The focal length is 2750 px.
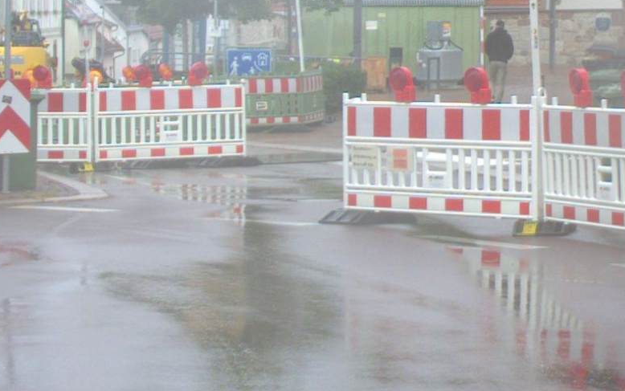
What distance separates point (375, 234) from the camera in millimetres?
22697

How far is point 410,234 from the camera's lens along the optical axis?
73.9 feet

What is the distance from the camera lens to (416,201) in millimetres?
23119

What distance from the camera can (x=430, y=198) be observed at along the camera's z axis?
2293 cm

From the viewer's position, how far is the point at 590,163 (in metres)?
21.7
